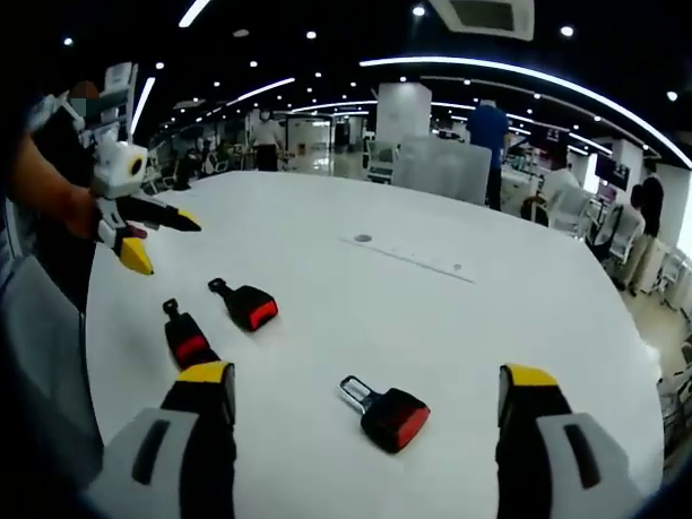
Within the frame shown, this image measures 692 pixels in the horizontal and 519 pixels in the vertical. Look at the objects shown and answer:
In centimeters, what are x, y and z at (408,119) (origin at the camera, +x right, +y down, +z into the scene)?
(124.9, -287.8, 415.2)

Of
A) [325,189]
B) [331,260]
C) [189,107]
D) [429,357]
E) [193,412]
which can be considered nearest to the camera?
[193,412]

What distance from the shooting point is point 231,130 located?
5.301m

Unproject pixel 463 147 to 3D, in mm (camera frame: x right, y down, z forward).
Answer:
(528, -515, 908)

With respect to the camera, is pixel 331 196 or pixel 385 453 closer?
pixel 385 453

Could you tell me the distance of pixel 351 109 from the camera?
538.1 cm

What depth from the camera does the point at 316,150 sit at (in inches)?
222.09

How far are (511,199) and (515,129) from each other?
4.272m

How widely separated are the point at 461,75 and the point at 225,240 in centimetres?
552.3

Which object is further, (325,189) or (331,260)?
(325,189)

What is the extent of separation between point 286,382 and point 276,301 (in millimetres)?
140

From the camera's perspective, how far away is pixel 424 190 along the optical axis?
1031 millimetres

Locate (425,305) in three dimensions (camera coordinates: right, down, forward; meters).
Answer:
(0.116, 0.068, 0.330)

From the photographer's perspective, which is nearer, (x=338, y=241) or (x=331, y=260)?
(x=331, y=260)

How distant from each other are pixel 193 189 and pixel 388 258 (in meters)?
1.291

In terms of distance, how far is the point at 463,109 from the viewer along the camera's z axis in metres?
4.739

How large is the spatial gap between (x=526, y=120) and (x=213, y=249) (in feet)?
22.691

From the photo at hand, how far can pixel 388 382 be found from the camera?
22.1 cm

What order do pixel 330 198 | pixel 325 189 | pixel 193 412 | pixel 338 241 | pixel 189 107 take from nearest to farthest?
pixel 193 412
pixel 338 241
pixel 330 198
pixel 325 189
pixel 189 107

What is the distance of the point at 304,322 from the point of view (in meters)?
0.299

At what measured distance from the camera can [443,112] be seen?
16.460 feet

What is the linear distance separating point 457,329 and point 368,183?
36.96 inches

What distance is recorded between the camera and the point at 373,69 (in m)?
4.021
